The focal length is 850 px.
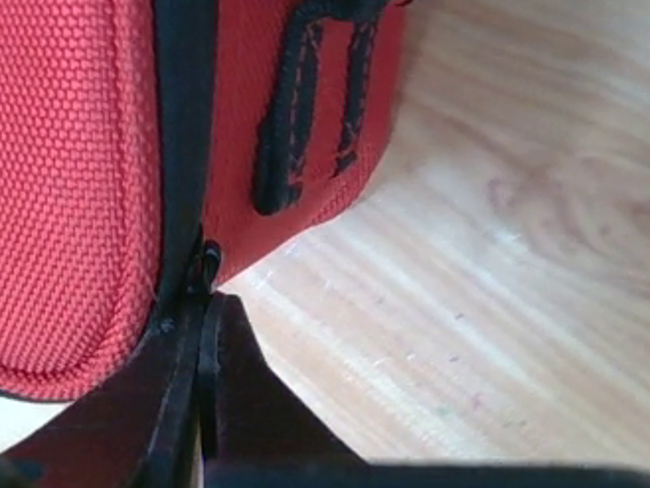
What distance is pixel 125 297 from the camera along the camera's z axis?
123mm

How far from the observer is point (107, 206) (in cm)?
11.8

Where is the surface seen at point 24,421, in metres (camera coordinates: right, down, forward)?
(-0.113, 0.067, 0.313)

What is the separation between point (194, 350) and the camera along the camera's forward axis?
0.371 feet

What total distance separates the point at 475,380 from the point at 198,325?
114 mm

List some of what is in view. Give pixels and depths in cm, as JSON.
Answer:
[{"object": "black strap handle", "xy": [330, 95], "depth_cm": 15.2}]

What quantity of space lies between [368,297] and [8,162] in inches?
4.74

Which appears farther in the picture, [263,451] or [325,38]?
[325,38]

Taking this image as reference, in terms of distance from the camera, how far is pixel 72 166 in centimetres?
11.8

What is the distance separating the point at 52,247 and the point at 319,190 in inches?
2.36

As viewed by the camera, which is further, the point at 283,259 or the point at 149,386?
the point at 283,259

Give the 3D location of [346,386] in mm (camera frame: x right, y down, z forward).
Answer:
(5, 39, 239)

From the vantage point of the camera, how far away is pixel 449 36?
0.192 m

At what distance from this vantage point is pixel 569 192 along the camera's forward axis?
19.3cm

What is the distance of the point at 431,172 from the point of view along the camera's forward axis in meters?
0.206

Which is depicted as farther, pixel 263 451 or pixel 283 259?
pixel 283 259

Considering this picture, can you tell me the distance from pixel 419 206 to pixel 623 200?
0.046m

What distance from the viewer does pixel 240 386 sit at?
0.099 metres
